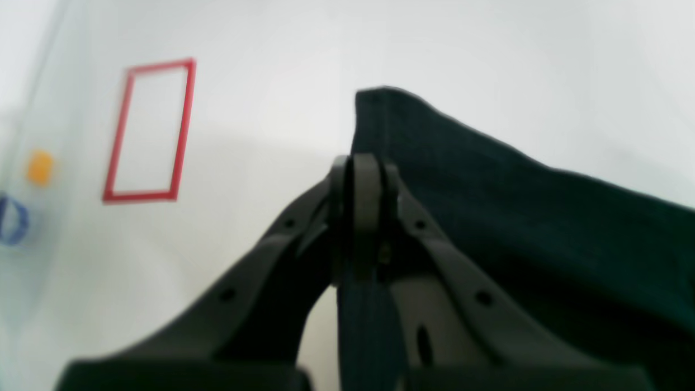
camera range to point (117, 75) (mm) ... 335
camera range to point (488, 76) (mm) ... 275
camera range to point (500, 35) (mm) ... 283
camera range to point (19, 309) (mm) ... 285
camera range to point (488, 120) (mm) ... 265
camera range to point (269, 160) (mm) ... 282
